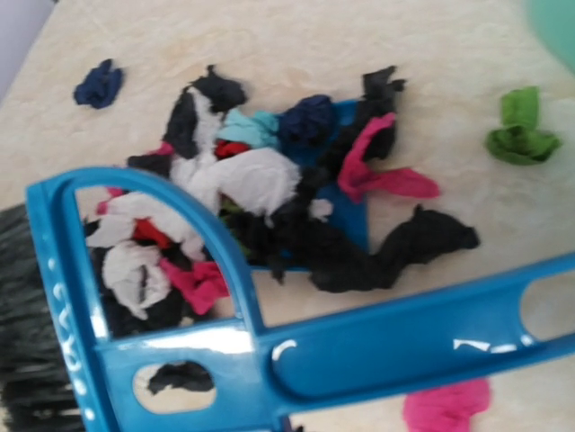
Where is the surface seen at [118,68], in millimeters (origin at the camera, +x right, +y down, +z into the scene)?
(-175, -156, 457)

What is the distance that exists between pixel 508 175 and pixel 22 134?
0.521 metres

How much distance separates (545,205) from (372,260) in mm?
112

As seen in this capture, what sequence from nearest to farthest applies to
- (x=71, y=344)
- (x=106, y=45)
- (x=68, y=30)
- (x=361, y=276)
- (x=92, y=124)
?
(x=71, y=344) → (x=361, y=276) → (x=92, y=124) → (x=106, y=45) → (x=68, y=30)

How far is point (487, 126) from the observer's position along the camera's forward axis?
0.289 m

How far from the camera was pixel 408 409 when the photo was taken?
0.239 m

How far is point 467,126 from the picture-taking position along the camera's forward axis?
0.295 m

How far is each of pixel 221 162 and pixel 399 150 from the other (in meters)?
0.121

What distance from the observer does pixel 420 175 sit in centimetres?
29.1

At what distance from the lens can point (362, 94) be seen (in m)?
0.337

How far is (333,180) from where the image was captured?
1.000 ft

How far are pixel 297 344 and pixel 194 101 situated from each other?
0.942 ft

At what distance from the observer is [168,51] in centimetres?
45.0

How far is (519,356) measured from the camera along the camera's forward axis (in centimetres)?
7.6

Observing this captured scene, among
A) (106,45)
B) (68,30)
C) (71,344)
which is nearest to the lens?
(71,344)

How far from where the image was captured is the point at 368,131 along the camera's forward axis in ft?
0.942

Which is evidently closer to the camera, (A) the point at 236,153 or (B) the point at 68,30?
(A) the point at 236,153

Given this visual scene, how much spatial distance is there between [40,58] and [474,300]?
65.1 centimetres

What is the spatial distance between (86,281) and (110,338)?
0.014 m

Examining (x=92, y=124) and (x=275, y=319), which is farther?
(x=92, y=124)

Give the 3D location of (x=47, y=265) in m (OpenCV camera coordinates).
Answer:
(-0.054, 0.011, 0.097)

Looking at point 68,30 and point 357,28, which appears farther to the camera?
point 68,30

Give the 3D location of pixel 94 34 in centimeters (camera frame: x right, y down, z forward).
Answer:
(-23.6, -22.7, 52.7)
